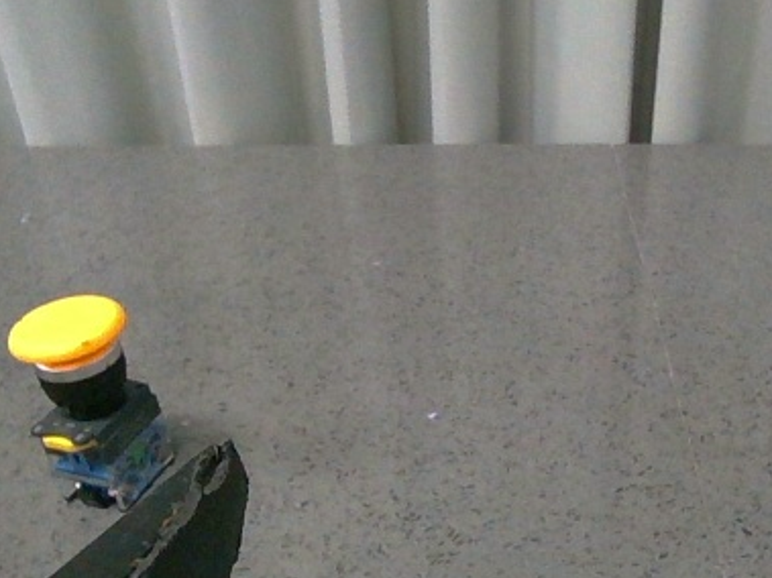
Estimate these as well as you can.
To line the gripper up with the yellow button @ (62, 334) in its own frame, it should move 15.6 centimeters to the left and 8.8 centimeters down.
